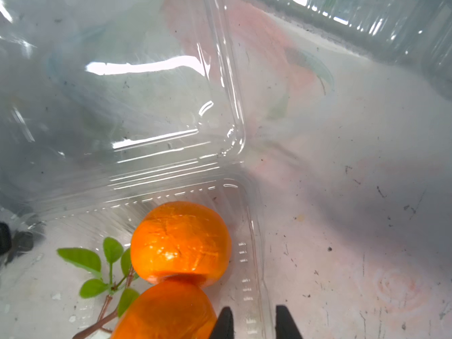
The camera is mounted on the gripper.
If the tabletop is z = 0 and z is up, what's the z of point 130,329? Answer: 73 millimetres
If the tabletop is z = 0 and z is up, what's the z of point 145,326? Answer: 74 millimetres
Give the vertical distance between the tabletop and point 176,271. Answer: 52 millimetres
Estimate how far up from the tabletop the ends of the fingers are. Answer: 93 millimetres
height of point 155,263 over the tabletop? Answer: 54 millimetres
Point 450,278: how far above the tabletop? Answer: 0 millimetres
